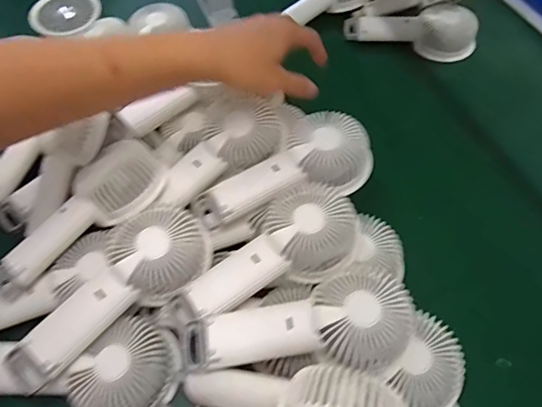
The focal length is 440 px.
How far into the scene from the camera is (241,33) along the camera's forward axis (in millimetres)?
381

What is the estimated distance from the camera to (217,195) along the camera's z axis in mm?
412

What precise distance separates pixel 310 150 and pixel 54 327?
264 mm

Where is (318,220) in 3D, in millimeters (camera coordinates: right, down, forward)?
(41, 15, 374)

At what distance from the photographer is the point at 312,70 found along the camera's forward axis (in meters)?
0.676

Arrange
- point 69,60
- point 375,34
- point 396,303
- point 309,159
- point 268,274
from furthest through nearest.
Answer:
point 375,34 > point 309,159 > point 268,274 > point 396,303 > point 69,60

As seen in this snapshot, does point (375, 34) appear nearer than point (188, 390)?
No

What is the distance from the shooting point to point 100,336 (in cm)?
37.0

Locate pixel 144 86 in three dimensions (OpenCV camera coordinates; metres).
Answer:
(-0.100, -0.094, 0.351)

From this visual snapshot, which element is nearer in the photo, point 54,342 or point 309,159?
point 54,342

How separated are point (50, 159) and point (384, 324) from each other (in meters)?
0.354

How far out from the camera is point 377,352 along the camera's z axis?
0.324m

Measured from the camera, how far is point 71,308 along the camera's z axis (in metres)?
0.362

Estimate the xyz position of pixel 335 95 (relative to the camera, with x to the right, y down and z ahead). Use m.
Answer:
(0.105, -0.174, 0.697)

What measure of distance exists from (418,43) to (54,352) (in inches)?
22.26

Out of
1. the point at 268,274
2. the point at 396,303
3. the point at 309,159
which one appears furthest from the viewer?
the point at 309,159

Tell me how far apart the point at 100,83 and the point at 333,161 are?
0.211 meters

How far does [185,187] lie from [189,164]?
0.026 metres

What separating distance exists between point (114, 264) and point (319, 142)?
21.3cm

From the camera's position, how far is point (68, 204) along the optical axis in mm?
419

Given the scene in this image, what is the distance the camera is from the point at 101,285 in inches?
14.39

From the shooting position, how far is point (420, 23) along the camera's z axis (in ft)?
1.962

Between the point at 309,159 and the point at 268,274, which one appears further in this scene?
the point at 309,159
